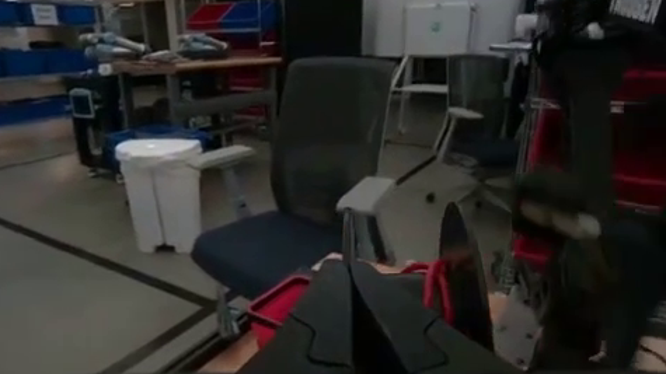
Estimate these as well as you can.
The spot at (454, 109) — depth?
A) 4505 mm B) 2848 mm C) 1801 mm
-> B) 2848 mm
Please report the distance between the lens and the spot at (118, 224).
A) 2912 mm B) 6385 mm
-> A) 2912 mm
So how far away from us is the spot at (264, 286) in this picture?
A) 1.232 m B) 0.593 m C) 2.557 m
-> A) 1.232 m
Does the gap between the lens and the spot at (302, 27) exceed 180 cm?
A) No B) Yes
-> B) Yes
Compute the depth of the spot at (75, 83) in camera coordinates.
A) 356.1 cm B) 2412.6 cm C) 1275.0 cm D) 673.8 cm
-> A) 356.1 cm
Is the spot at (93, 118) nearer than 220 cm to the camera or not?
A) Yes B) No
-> B) No
